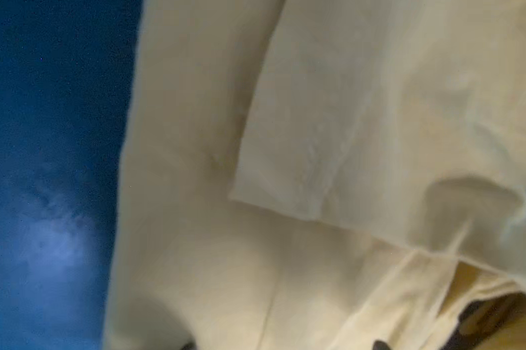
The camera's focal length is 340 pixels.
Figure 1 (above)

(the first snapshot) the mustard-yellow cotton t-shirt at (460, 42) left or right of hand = Right.
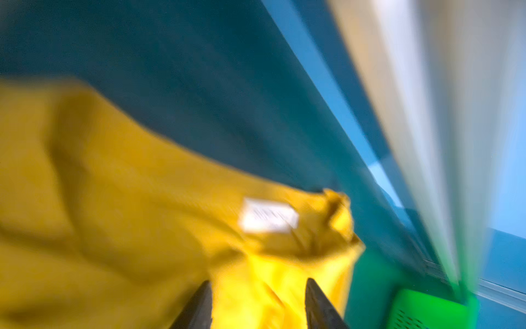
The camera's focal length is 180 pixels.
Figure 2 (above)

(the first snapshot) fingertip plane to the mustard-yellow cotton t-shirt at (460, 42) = 2.6 cm.
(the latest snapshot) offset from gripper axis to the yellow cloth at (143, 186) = Left by 5.1 cm; up by 4.5 cm.
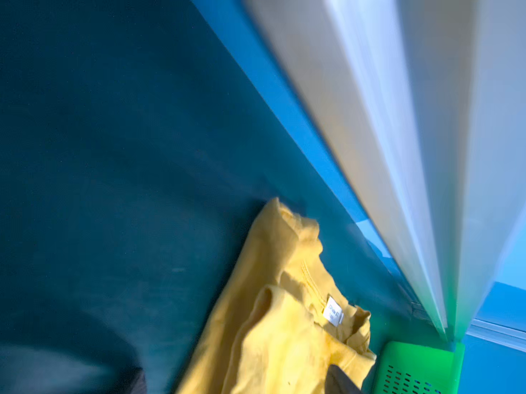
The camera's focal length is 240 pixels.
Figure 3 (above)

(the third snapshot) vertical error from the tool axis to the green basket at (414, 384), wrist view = Down by 27.6 cm.
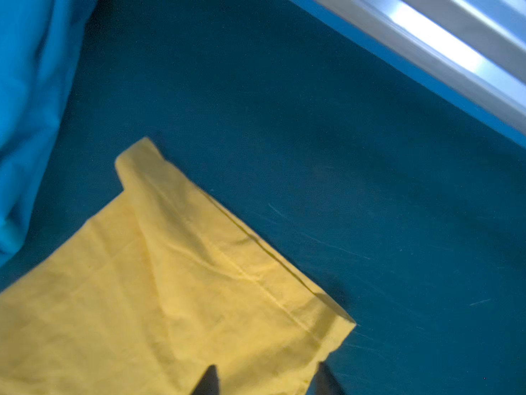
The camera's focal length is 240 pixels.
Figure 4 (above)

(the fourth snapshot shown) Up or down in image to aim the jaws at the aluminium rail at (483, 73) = Up.
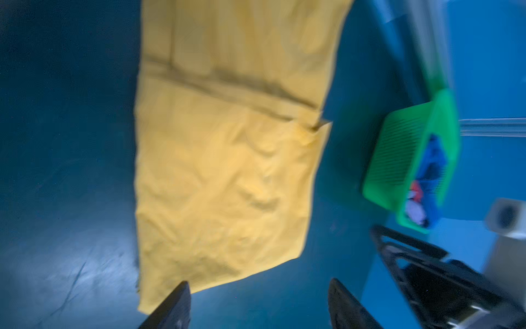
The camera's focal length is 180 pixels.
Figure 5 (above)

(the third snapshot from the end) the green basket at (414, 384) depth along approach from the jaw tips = 15.5 cm.
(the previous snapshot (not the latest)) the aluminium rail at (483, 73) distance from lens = 18.7 cm.
